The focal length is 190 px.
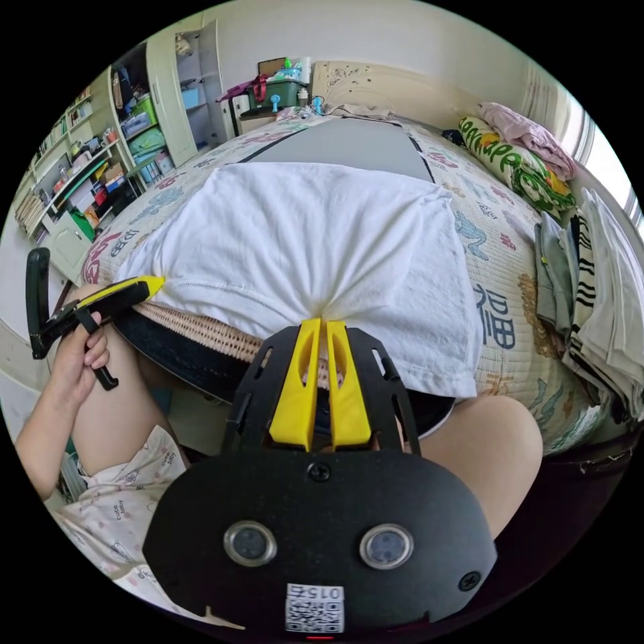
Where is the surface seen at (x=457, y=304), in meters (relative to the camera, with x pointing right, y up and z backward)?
(0.222, 0.036, -0.250)

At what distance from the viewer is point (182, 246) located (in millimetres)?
287

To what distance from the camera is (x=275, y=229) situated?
295 mm

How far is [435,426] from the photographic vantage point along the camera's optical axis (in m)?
0.211

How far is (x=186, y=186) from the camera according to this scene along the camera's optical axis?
20.94 inches

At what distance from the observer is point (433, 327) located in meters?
0.237

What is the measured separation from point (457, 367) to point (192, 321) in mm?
409

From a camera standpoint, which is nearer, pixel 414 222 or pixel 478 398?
pixel 478 398

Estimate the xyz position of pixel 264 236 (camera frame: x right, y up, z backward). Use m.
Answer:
(-0.088, 0.153, -0.289)

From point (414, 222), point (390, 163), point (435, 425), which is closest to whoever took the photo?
point (435, 425)

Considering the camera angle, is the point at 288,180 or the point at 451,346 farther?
the point at 288,180

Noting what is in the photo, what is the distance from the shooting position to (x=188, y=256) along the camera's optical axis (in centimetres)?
28.1

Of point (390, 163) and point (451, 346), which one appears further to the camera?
point (390, 163)

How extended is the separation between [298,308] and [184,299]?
19.2cm

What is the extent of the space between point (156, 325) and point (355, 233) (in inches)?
15.58

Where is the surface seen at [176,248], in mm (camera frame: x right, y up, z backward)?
(-272, 153, -286)

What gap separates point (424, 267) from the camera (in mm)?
272

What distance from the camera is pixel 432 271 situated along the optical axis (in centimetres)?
27.0

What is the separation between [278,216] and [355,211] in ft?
0.472

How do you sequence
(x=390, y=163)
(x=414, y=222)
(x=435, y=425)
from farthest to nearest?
(x=390, y=163) → (x=414, y=222) → (x=435, y=425)

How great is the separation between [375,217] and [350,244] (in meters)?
0.096

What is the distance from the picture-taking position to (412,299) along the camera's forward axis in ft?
0.826

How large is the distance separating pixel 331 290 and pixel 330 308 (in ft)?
0.087
